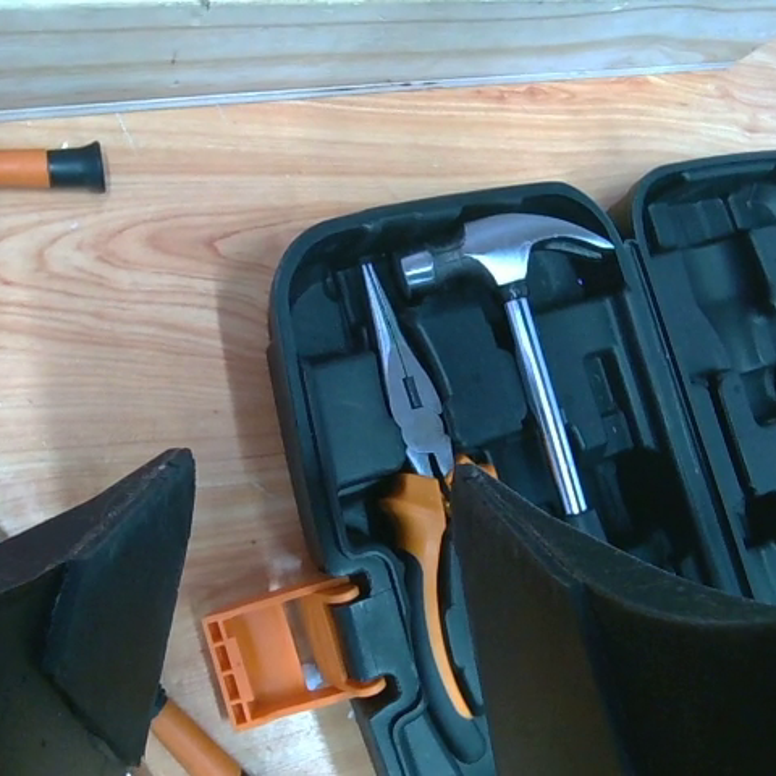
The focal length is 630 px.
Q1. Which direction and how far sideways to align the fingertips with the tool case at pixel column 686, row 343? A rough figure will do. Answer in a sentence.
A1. Measured left/right from the fingertips, the tool case at pixel column 686, row 343 sits 15 centimetres to the right.

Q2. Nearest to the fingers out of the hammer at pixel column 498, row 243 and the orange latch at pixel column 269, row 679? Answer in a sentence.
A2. Comparing distances from the fingertips to the hammer at pixel column 498, row 243 and to the orange latch at pixel column 269, row 679, the shorter one belongs to the orange latch.

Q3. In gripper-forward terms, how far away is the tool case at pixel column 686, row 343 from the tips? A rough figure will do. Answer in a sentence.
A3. Along the gripper's pointing direction, the tool case at pixel column 686, row 343 lies ahead of the fingertips by 10 centimetres.

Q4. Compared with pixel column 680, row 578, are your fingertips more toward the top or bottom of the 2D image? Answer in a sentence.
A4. The fingertips are nearer the top of the 2D image than pixel column 680, row 578.

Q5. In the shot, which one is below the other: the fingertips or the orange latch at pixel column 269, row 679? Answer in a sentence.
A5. The orange latch at pixel column 269, row 679 appears below the fingertips in the shot.

